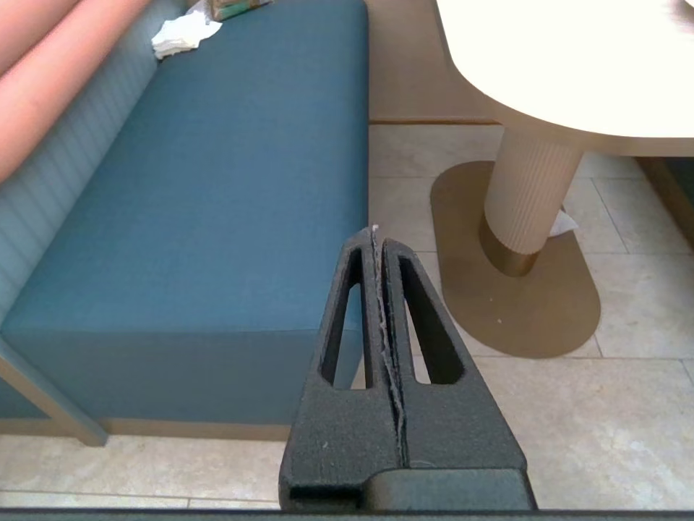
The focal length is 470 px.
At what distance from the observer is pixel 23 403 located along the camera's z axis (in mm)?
744

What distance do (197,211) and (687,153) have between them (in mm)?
622

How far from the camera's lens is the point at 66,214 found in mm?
755

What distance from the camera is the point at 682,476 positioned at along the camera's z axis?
3.058 ft

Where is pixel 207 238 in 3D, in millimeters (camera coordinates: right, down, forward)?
(-211, -33, 701)

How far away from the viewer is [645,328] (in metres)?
1.17

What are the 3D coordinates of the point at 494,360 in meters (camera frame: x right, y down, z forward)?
(0.331, 0.229, 1.101)

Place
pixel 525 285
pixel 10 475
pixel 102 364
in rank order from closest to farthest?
1. pixel 102 364
2. pixel 10 475
3. pixel 525 285

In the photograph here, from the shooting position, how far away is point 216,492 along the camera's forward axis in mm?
896

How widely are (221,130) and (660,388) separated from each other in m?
1.08

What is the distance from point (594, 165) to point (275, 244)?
1326 mm

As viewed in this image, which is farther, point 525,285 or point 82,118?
point 525,285

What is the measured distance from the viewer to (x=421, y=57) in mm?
1567

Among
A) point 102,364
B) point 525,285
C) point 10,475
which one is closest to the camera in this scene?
point 102,364

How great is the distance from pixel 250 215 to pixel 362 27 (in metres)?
0.77

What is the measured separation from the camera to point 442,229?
1382 millimetres

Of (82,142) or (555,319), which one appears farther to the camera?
(555,319)

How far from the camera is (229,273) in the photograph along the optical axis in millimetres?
655

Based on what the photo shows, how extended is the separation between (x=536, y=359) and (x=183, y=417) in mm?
775

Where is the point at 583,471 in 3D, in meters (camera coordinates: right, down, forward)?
(0.455, 0.409, 0.935)

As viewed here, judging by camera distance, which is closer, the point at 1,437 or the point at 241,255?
the point at 241,255

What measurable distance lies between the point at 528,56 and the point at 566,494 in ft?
2.62

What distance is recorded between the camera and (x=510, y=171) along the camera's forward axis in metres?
1.11
